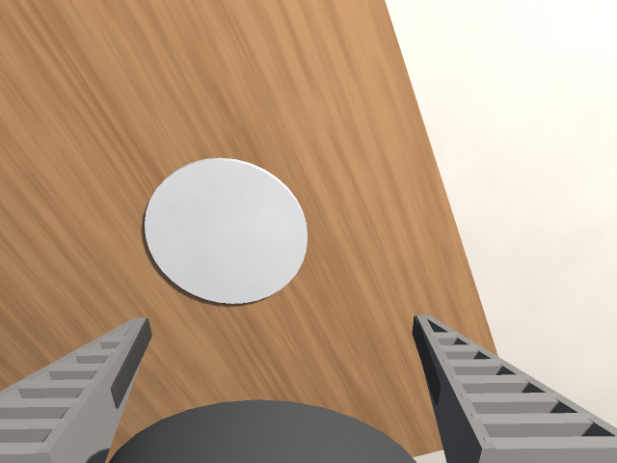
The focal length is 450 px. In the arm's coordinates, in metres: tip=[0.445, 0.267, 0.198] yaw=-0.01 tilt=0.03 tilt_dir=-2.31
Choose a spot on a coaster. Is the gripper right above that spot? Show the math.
Coaster: pixel (226, 231)
Where the gripper would land: (297, 184)
Error right in the image ≈ -0.045 m
Error up in the image ≈ -0.029 m
Image right, in the arm's axes = (cos(yaw), sin(yaw)) = (cos(-0.01), sin(-0.01)) = (1.000, -0.010)
Image up, in the arm's axes = (-sin(yaw), cos(yaw)) = (0.010, 1.000)
Move = error right × image right + error up × image up = -0.045 × (1.000, -0.010) + (-0.029) × (0.010, 1.000) = (-0.045, -0.029) m
New position = tip + move = (0.445, 0.267) + (-0.045, -0.029) = (0.400, 0.238) m
Length of the move = √((-0.045)² + (-0.029)²) = 0.054 m
Lined up (within 0.02 m)? 0.054 ≥ 0.02, so no
